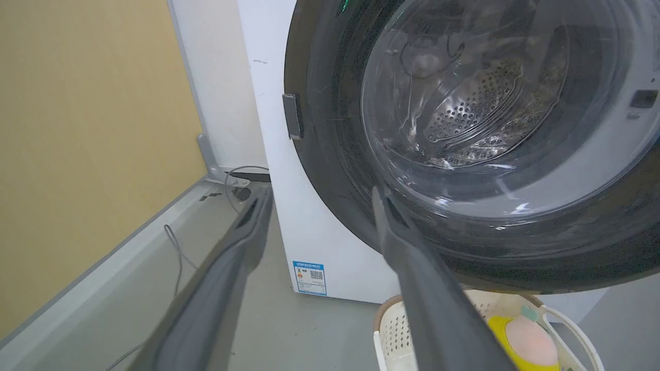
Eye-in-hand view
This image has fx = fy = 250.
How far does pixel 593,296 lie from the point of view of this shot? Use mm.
437 mm
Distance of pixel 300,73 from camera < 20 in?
yes
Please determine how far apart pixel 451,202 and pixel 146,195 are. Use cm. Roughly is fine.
88 cm
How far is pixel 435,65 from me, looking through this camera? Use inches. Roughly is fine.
13 in
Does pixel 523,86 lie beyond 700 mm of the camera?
no
